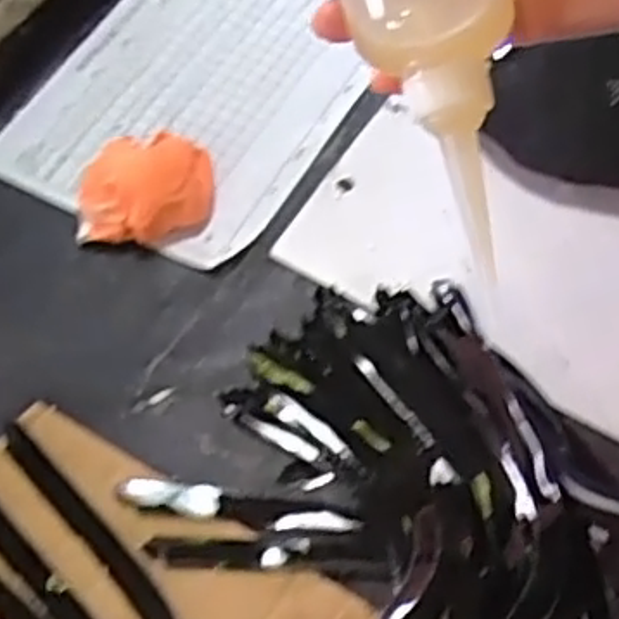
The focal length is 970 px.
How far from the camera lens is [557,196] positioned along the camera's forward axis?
683 millimetres

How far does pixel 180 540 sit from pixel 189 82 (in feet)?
1.194

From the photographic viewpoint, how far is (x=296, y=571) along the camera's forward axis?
0.563 meters

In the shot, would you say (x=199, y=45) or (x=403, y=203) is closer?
(x=403, y=203)

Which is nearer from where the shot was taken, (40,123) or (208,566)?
(208,566)

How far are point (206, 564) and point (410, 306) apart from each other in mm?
202

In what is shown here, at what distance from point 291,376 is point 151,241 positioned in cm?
15.1

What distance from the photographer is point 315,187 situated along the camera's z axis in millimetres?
699

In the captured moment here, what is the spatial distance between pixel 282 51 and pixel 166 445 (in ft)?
1.100

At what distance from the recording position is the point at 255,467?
1.993 feet

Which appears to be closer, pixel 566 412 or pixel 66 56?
pixel 566 412

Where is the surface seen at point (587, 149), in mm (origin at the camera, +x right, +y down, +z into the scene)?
(191, -110, 647)

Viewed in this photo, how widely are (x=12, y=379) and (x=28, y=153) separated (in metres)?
0.186

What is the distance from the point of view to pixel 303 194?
0.695m

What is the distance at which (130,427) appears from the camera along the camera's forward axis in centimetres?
62.6

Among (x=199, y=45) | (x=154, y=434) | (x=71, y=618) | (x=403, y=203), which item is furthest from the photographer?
(x=199, y=45)

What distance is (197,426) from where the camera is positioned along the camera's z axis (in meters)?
0.616

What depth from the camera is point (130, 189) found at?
0.663 metres

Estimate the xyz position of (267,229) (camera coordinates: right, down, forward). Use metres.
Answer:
(-0.028, -0.056, 0.678)

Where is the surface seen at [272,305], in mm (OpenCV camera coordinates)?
(-24, -3, 657)

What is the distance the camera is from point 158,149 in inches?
26.65

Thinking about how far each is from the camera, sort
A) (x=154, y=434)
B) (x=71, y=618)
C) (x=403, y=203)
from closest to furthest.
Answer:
1. (x=71, y=618)
2. (x=154, y=434)
3. (x=403, y=203)

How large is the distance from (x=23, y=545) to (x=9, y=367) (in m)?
0.119
